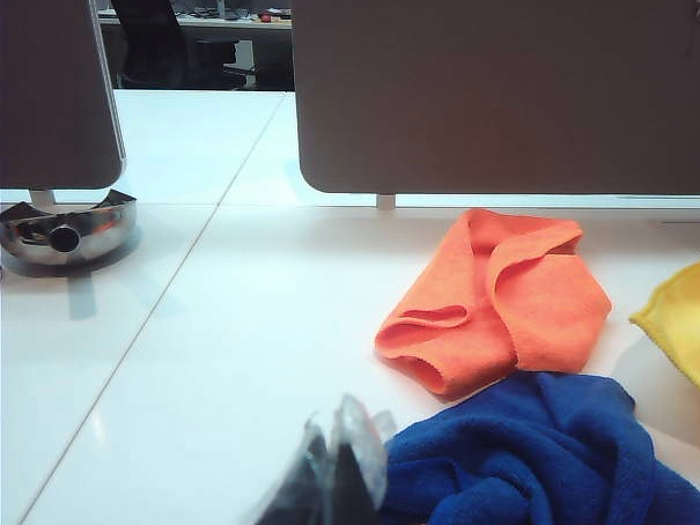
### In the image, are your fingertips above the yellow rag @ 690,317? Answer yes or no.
No.

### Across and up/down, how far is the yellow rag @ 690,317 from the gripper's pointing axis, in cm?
21.2 cm right / 13.0 cm down.

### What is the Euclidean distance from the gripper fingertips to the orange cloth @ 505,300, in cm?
About 32.8 cm.

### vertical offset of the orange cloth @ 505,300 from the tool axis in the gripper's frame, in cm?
15.2 cm down.

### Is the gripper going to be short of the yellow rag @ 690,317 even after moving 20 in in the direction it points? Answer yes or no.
No.

